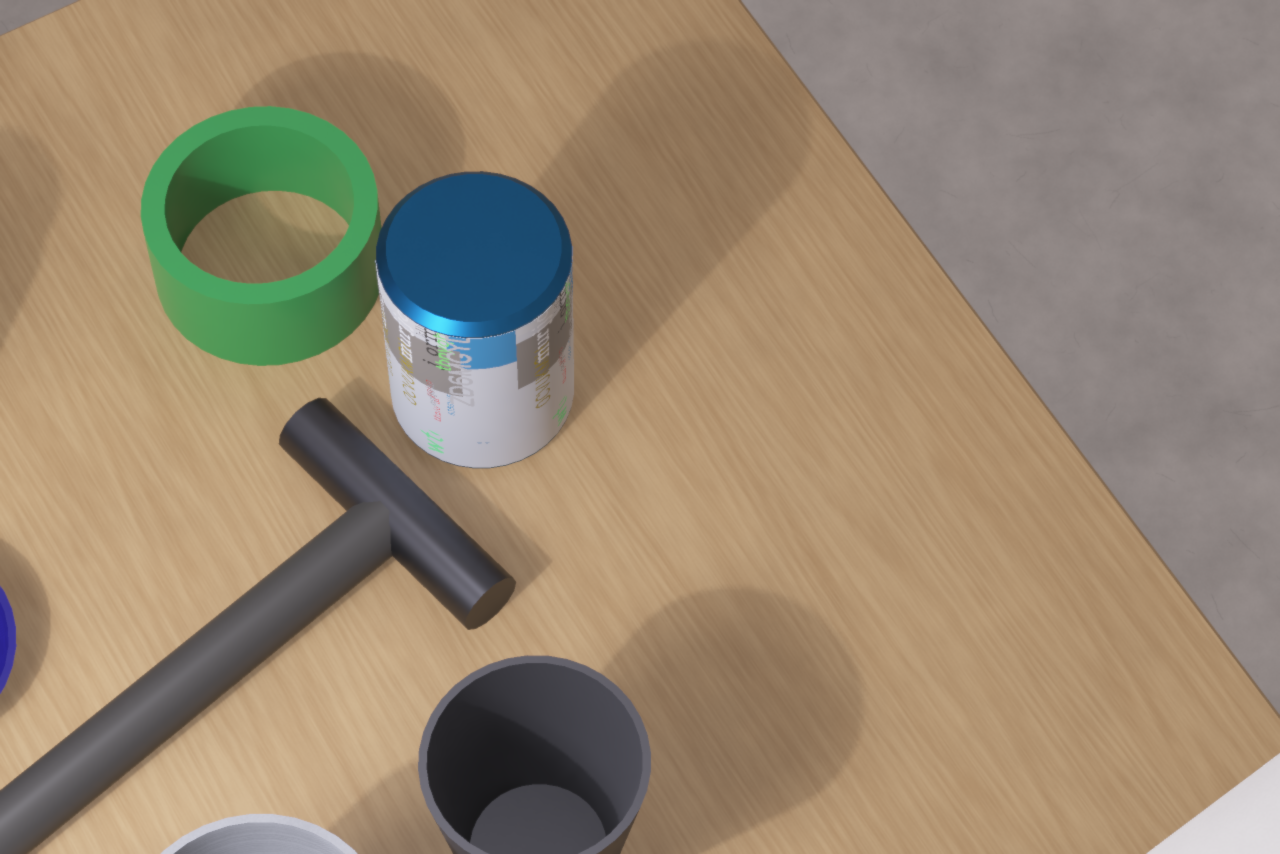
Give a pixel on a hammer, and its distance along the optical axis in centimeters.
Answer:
(265, 618), 118.7 centimeters

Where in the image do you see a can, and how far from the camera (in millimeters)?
(478,317), 1154 millimeters

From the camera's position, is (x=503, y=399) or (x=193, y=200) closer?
(x=503, y=399)

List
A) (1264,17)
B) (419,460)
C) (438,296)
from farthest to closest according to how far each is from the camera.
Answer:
1. (1264,17)
2. (419,460)
3. (438,296)

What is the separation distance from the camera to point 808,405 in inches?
49.77

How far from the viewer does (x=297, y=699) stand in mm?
1198

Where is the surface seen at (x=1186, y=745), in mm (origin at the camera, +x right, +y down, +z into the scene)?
(209, 122, 1193)

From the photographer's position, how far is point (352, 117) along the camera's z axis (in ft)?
4.37

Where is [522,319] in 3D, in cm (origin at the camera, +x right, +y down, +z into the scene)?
(-4.4, -4.0, 115.7)

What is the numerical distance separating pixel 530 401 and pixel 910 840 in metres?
0.22

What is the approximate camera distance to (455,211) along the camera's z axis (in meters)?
1.18

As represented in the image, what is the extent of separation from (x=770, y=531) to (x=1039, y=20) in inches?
44.88

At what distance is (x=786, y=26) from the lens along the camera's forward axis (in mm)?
2291

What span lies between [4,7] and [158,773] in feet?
4.02

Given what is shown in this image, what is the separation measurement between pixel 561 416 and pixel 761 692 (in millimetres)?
139

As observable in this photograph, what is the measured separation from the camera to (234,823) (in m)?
1.06

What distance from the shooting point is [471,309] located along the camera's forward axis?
1156mm

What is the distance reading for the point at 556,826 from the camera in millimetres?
1169

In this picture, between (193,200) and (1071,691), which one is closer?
(1071,691)
